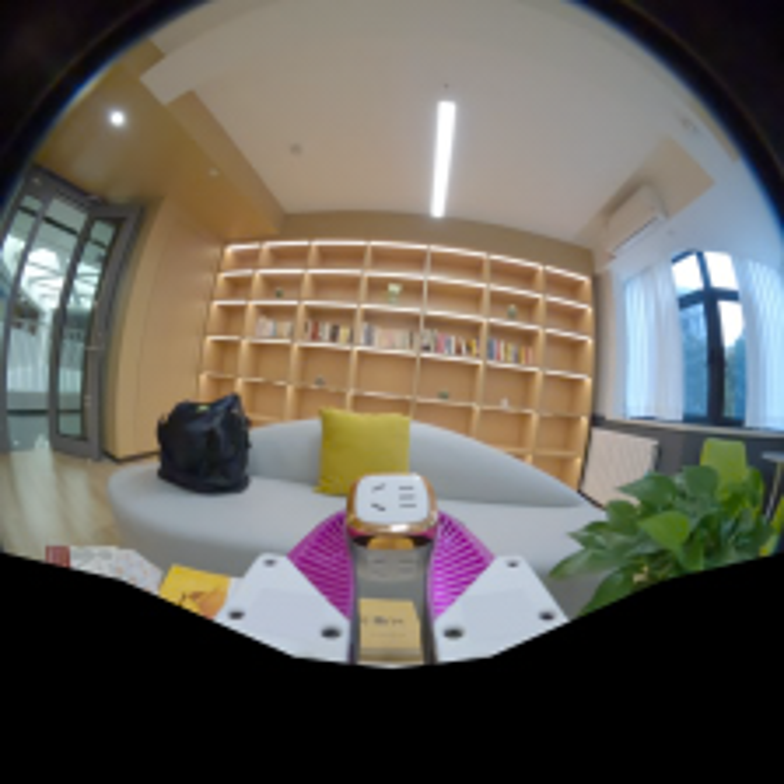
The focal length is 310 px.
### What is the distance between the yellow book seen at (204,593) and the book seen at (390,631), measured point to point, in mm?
311 mm

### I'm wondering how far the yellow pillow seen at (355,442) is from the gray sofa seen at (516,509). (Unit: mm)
742 mm

